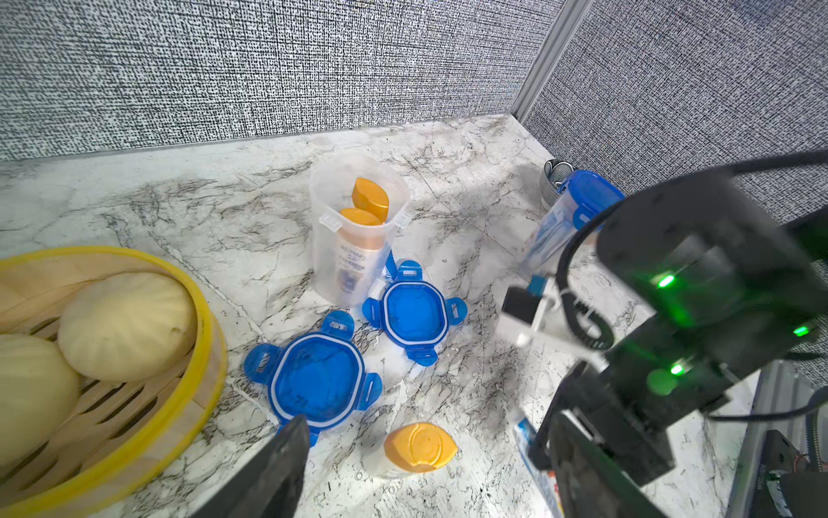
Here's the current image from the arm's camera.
**Question:** How far laterally do the gripper fingers have to travel to be aligned with the blue lid at (315, 376)?
Options: left 0.102 m | right 0.102 m
**Answer:** left 0.102 m

**Question:** What advance is still needed to bring the fingertips level with the bamboo steamer at (127, 411)?
Options: 0.035 m | 0.156 m | 0.074 m
**Answer:** 0.074 m

**Question:** How far forward must the end effector still travel before its fingertips draw even with the blue lid at (315, 376)?
Options: 0.136 m | 0.295 m | 0.640 m | 0.063 m
**Answer:** 0.136 m

**Question:** Gripper needs to go left or right to reach the bamboo steamer at (127, 411)?
Options: right | left
**Answer:** left

